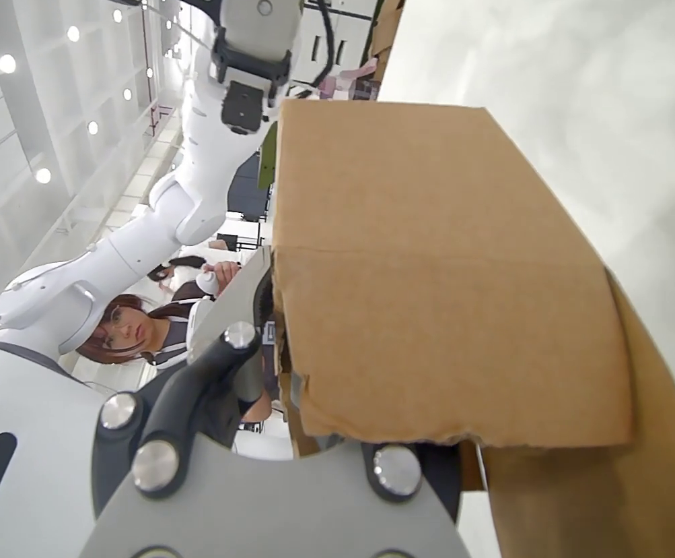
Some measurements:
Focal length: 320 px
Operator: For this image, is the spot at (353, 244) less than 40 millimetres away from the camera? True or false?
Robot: False.
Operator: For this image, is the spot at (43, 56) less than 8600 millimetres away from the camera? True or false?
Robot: True.
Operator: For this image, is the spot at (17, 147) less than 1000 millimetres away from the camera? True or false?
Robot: False.
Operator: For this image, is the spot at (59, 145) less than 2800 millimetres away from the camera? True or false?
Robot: False.
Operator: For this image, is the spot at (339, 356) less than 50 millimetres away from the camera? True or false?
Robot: False.
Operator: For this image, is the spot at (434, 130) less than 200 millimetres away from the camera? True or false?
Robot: True.
